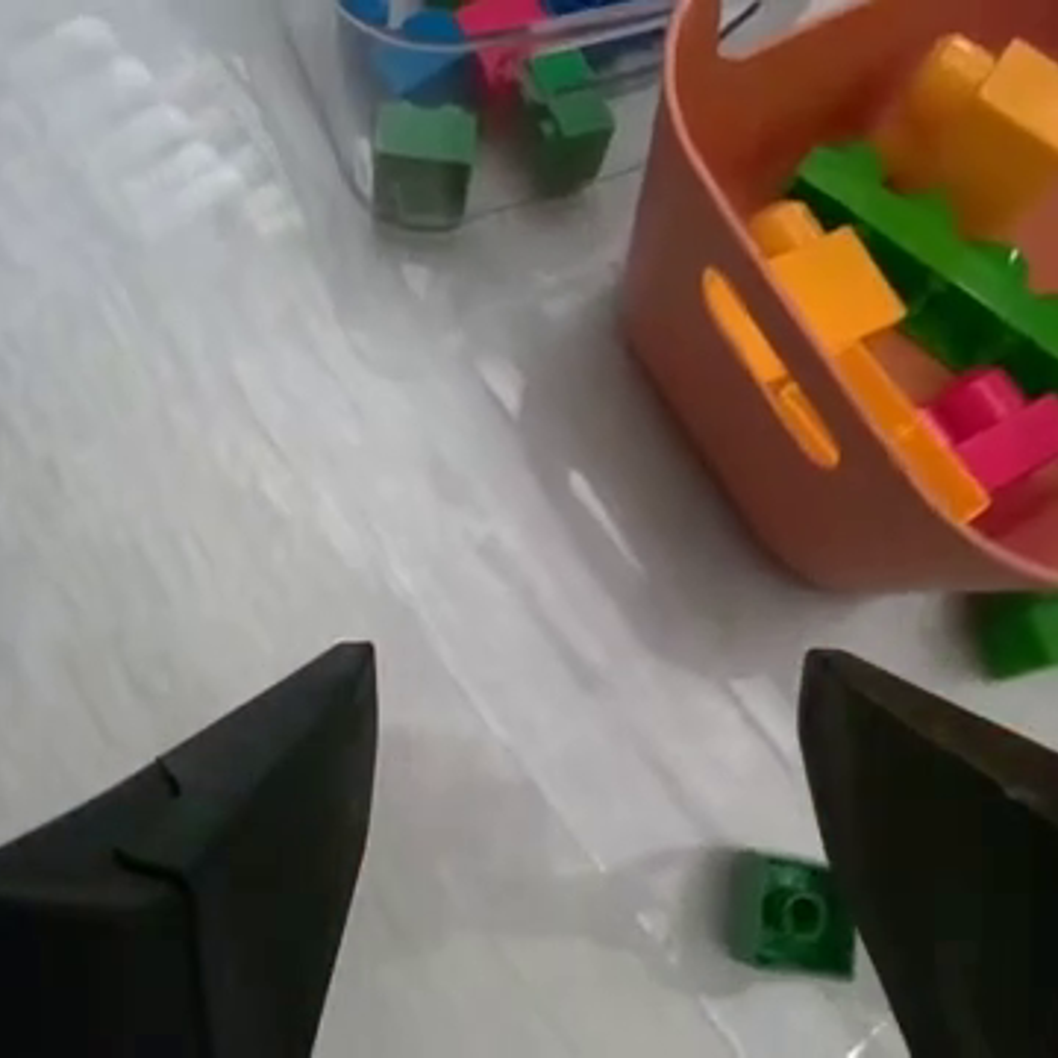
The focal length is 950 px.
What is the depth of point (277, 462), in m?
0.315
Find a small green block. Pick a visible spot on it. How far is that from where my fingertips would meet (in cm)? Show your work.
Where the fingertips would meet: pixel (606, 694), depth ≈ 10.9 cm
Small green block: pixel (786, 912), depth ≈ 28.8 cm
Forward = object depth − fingertip depth = 28.8 − 10.9 = 17.9 cm
Right of the fingertips ≈ 7.2 cm
Down from the fingertips ≈ 9.7 cm
Straight-line distance = √(forward² + right² + down²) = √(17.9² + 7.2² + 9.7²) = 21.6 cm
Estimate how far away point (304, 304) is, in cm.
32.9
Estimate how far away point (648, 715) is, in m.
0.313
